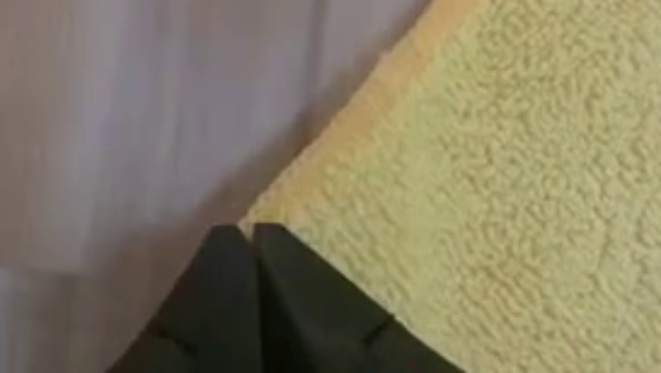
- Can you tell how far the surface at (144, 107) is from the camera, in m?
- Roughly 0.126 m.
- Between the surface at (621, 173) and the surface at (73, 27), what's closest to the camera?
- The surface at (73, 27).
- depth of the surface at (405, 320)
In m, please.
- Roughly 0.136 m.
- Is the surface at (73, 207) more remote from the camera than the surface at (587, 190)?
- No.
